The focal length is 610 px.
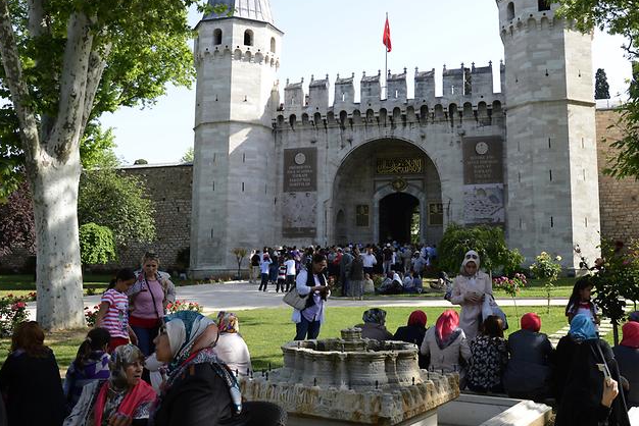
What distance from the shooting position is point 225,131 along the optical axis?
85.7ft

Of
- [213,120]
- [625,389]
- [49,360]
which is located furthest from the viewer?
[213,120]

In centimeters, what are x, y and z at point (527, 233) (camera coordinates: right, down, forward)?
(770, 77, 2220)

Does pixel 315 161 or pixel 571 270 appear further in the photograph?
pixel 315 161

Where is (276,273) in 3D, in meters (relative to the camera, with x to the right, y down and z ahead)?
(-1.43, 2.01, 20.49)

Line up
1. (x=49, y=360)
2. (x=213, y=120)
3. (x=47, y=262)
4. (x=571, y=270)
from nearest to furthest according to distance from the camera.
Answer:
(x=49, y=360) < (x=47, y=262) < (x=571, y=270) < (x=213, y=120)

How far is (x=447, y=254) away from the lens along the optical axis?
1732cm

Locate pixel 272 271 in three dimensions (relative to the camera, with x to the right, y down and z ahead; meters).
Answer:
(-1.55, 1.93, 20.30)

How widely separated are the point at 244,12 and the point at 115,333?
23.2m

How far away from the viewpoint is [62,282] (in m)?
9.97

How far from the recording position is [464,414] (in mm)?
5210

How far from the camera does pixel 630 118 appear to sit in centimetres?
714

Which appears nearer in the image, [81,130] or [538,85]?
[81,130]

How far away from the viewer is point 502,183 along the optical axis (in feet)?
78.4

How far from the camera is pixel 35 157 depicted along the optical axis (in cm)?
974

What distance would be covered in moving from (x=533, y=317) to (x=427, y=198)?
74.5ft

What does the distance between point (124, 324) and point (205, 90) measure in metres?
21.9

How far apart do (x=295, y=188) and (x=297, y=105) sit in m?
3.75

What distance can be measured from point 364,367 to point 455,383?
0.94 metres

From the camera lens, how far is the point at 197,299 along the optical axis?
1656cm

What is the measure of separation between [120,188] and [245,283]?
904 centimetres

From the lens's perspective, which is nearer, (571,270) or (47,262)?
(47,262)

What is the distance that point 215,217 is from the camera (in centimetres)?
2573
